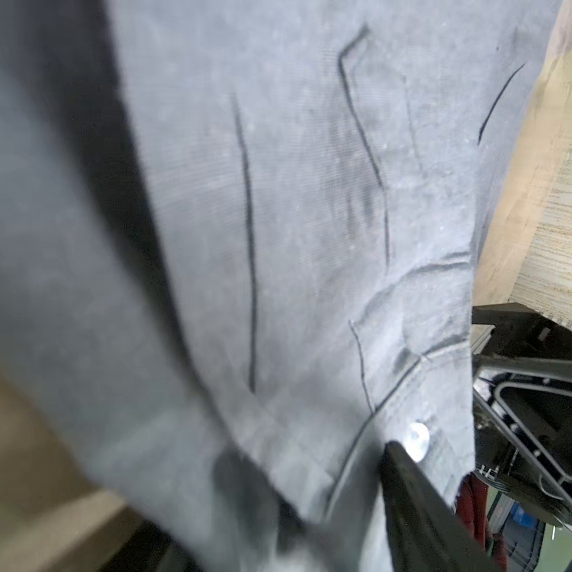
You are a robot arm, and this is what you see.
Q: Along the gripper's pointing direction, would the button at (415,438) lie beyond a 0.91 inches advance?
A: No.
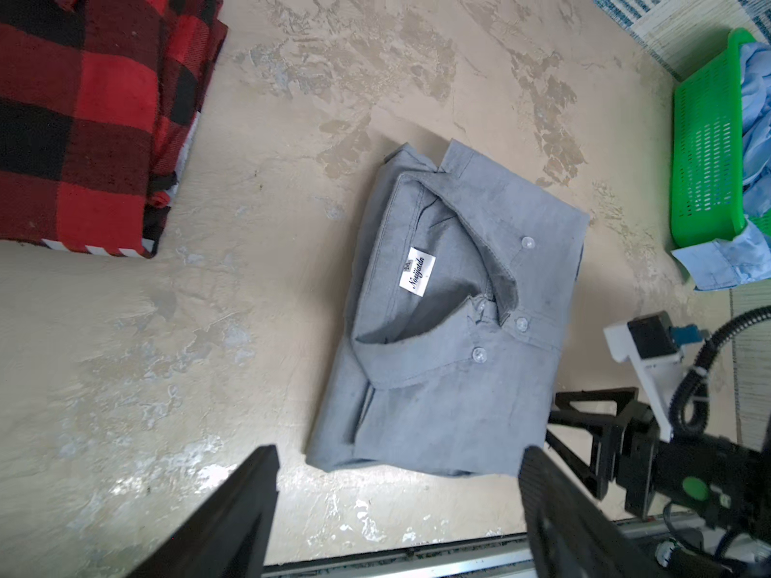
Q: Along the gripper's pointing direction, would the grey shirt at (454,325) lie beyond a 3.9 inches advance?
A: Yes.
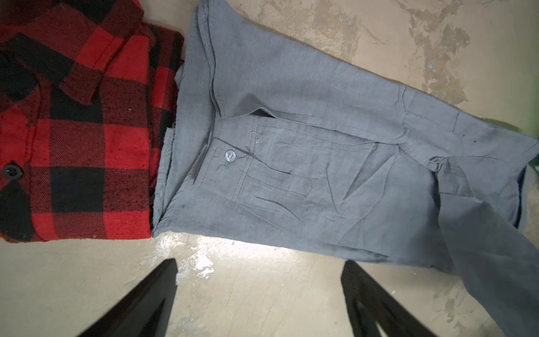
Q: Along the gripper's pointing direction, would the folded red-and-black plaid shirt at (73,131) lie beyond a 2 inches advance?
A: Yes.
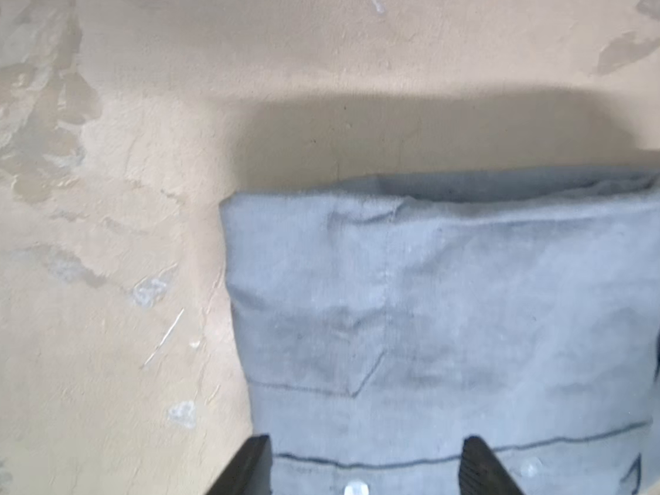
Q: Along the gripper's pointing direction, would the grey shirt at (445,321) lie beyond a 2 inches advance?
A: Yes.
